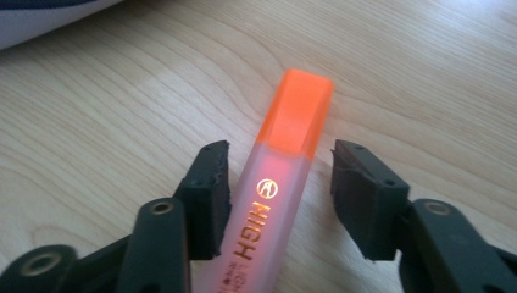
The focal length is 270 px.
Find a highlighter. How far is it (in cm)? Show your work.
Position in the image: (281, 165)
Opposite edges: (242, 177), (300, 199)
Size in the image = sqrt((300 - 242)**2 + (199 - 177)**2) = 62 px
Actual size ~ 2.0 cm
Distance = focal length * actual size / size in the image = 270 * 2.0 / 62 = 8.7 cm
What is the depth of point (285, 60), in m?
0.14
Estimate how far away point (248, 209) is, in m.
0.08
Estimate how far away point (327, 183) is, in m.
0.11
